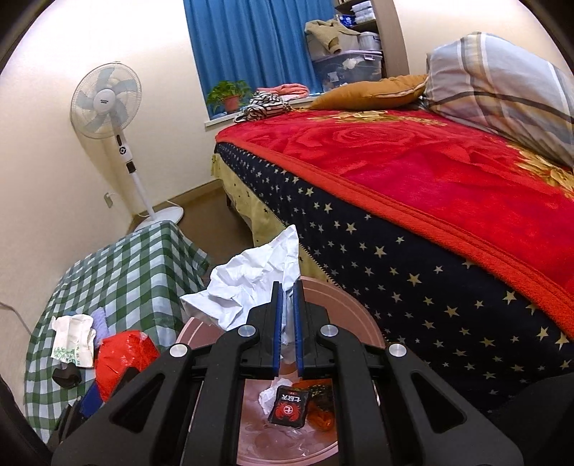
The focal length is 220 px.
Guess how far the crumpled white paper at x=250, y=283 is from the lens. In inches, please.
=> around 5.5 in
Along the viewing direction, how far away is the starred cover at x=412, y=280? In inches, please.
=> around 5.9 in
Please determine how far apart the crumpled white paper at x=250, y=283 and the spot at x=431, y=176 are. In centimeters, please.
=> around 19.1 cm
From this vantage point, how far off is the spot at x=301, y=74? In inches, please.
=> around 74.5 in
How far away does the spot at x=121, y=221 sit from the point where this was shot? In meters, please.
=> around 1.111 m
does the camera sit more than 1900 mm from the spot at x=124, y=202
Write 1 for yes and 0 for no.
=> 0
